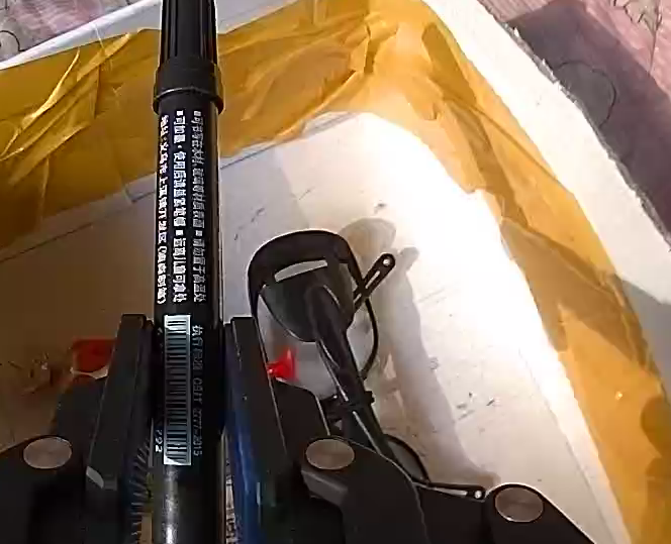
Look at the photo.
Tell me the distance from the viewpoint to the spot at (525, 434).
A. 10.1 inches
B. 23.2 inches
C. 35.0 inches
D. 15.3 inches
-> A
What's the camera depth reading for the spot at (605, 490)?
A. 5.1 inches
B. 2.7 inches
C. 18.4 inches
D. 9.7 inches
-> D
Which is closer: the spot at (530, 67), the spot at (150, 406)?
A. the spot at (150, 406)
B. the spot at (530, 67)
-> A
